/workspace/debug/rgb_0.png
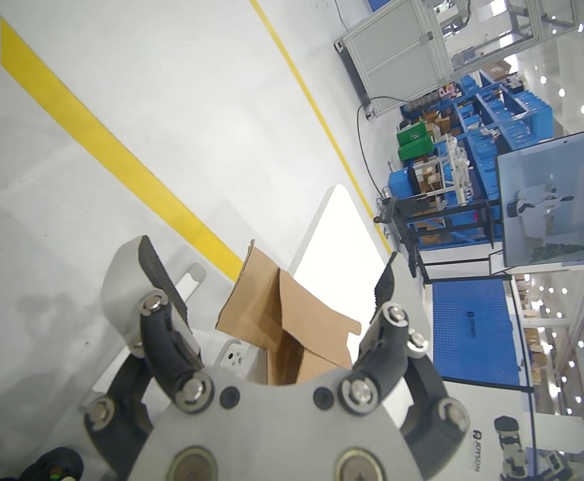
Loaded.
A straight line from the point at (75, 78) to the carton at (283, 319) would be 37.0 inches long.
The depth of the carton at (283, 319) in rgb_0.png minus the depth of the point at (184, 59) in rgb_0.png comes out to -27.3 inches.
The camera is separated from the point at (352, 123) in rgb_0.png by 91.3 inches.
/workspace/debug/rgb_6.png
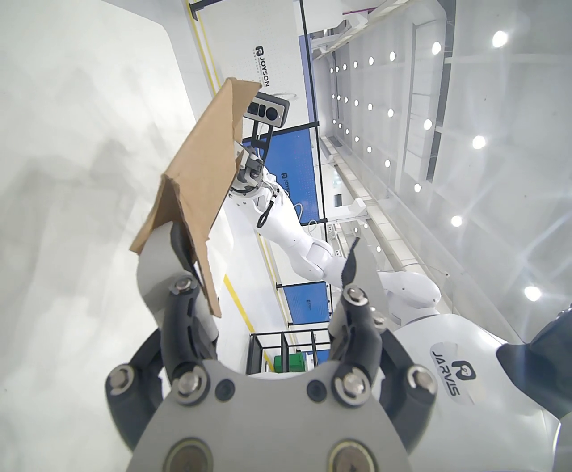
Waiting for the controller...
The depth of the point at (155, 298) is 3.4 inches.
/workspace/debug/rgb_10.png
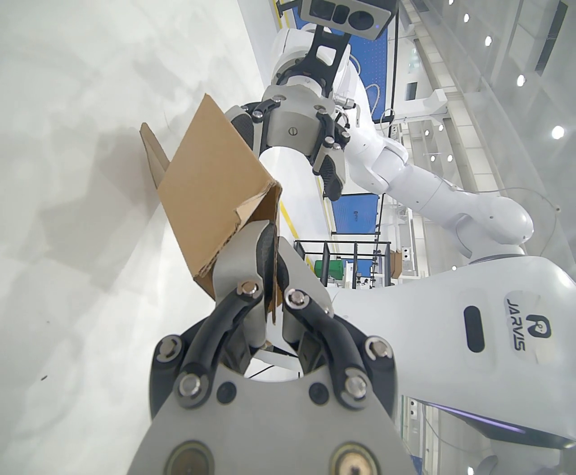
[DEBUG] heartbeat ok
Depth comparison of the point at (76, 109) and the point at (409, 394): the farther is the point at (409, 394).
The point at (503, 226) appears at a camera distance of 15.4 inches.
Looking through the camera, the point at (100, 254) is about 7.5 inches away.
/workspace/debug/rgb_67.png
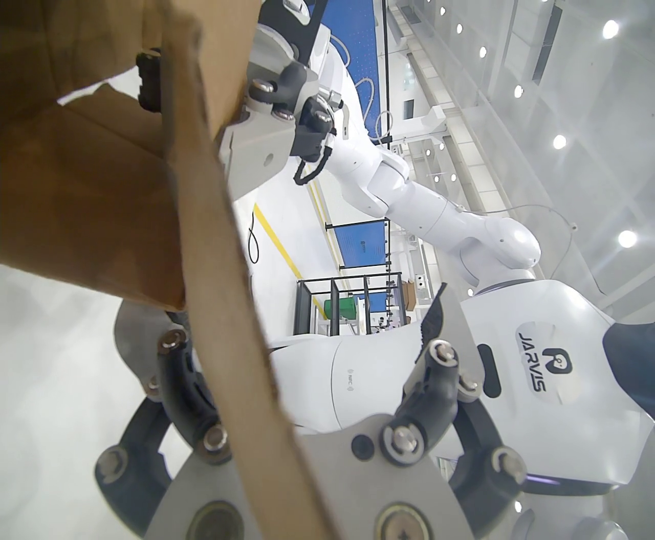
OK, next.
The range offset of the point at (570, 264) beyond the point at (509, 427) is 112.7 inches.
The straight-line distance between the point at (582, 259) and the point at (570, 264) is 7.9 inches.
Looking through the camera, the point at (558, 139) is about 123.1 inches away.
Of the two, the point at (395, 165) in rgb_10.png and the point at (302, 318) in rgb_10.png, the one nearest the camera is the point at (302, 318) in rgb_10.png.
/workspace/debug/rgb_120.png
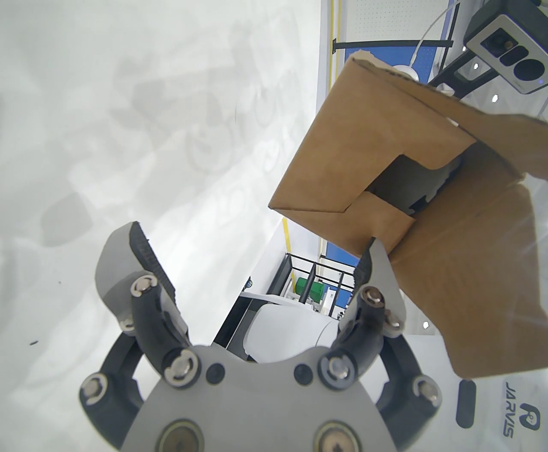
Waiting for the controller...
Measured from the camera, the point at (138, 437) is 1.7 inches away.
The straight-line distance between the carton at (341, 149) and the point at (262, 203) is 12.1 inches.
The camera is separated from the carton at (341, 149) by 3.5 inches.
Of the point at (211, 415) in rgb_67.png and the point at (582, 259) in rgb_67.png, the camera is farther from the point at (582, 259) in rgb_67.png.
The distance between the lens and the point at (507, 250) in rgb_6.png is 111.0 inches.
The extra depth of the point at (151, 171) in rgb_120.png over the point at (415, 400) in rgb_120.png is 4.4 inches.
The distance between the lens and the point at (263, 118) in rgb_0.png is 48.4 inches.
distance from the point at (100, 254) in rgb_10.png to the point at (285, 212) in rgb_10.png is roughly 90.1 inches
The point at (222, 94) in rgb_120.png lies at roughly 8.6 inches from the camera.
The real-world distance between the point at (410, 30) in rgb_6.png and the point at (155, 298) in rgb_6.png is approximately 233.5 inches.
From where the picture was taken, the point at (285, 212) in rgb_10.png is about 95.9 inches away.
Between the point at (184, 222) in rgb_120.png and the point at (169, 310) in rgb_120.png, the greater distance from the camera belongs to the point at (184, 222) in rgb_120.png.
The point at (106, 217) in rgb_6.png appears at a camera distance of 10.2 inches.
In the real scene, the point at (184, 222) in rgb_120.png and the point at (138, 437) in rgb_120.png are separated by 7.7 inches, point to point.
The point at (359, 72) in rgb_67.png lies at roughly 91.5 inches from the camera.
